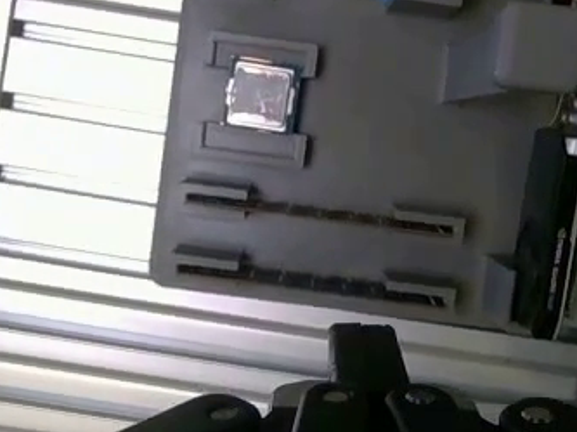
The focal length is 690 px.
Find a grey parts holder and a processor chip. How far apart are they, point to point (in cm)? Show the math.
Grey parts holder: at (380, 205), depth: about 36.2 cm
Processor chip: at (262, 91), depth: about 34.9 cm
Difference in the image plane: about 8.5 cm
Depth difference = 36.2 - 34.9 = 1.3 cm
Straight-line distance = sqrt(difference in the image plane^2 + depth difference^2) = sqrt(8.5^2 + 1.3^2) = 8.6 cm
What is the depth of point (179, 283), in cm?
36.0
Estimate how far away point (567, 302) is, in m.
0.29
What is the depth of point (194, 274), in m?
0.34
